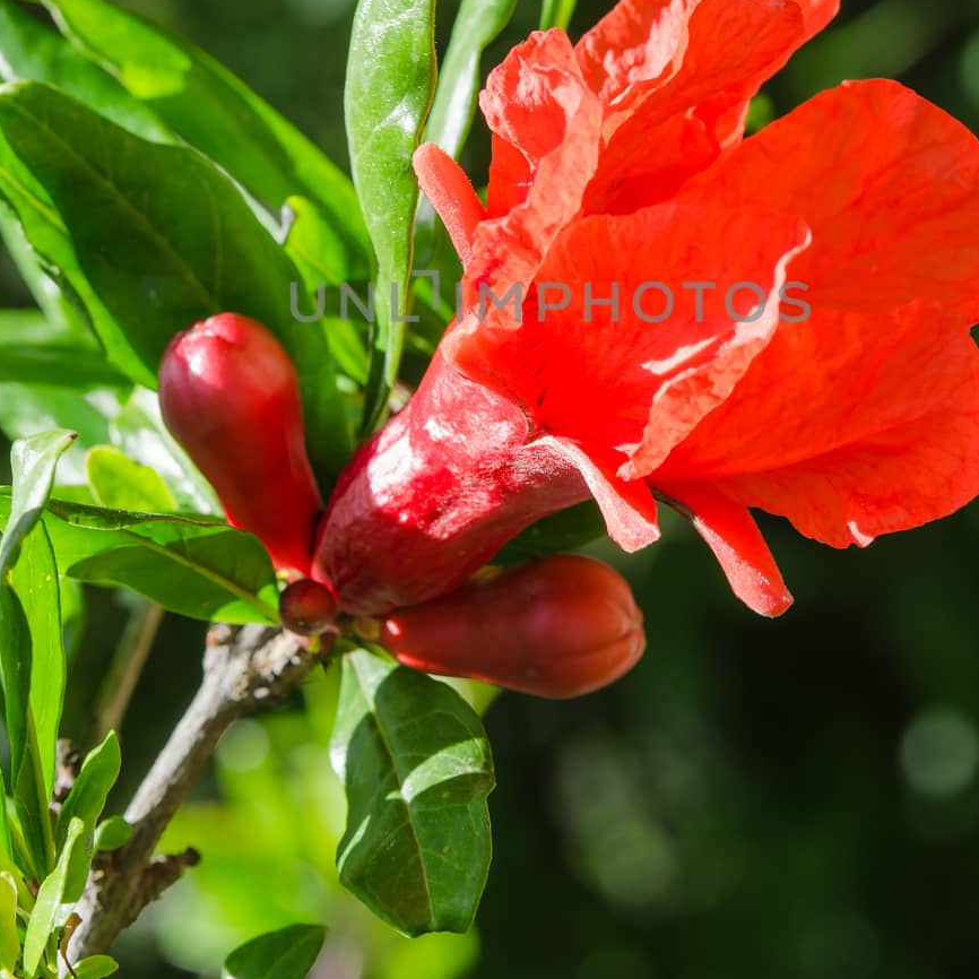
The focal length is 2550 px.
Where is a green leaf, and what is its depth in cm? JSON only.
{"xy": [395, 106], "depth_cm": 18.1}
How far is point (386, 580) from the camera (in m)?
0.19
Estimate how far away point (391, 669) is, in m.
0.19
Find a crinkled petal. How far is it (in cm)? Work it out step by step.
Location: (639, 323)
Opposite edges: (509, 396), (805, 230)
Size in the image = sqrt((805 - 509)^2 + (396 - 230)^2) = 339 px
Actual size: about 2.3 cm
Distance from the camera = focal length * actual size / size in the image = 2550 * 2.3 / 339 = 17.3 cm
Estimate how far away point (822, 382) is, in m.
0.17
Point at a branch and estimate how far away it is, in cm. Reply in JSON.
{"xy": [164, 790], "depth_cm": 18.9}
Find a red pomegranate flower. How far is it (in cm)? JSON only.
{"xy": [673, 313], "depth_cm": 17.2}
